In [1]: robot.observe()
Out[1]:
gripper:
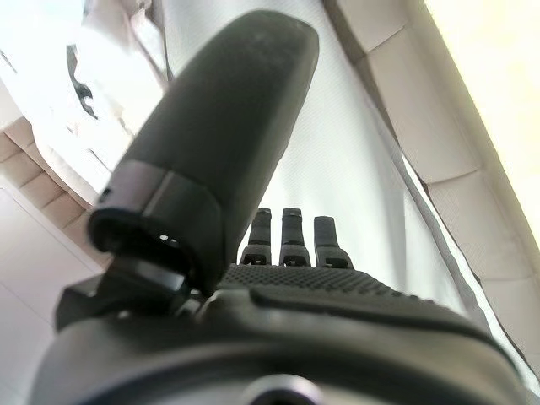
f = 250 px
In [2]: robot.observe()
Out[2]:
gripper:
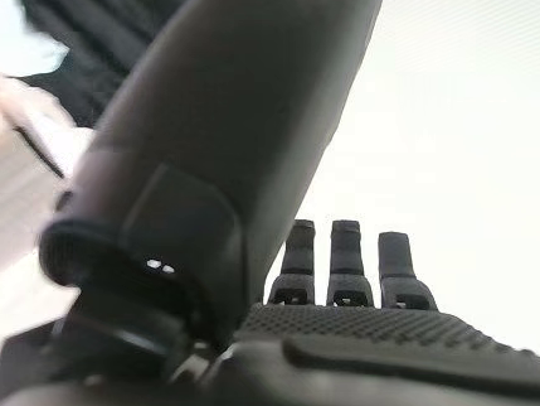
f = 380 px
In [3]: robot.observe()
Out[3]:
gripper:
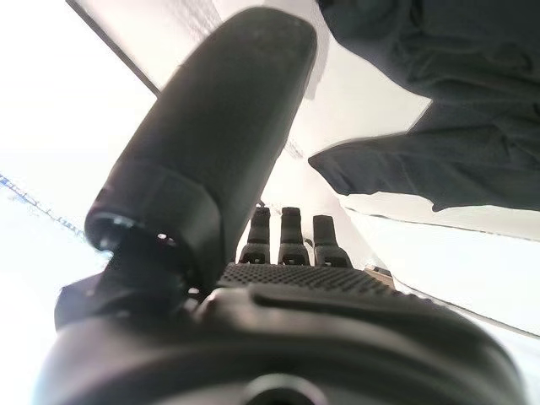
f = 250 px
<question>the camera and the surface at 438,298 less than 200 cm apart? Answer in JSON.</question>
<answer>{"estimate": true}</answer>
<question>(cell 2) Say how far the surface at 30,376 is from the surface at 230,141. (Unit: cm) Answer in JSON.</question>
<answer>{"estimate_cm": 4.4}</answer>
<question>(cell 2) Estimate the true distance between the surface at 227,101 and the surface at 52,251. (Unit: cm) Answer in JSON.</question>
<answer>{"estimate_cm": 3.3}</answer>
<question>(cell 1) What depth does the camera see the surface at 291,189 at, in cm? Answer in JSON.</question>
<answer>{"estimate_cm": 44.1}</answer>
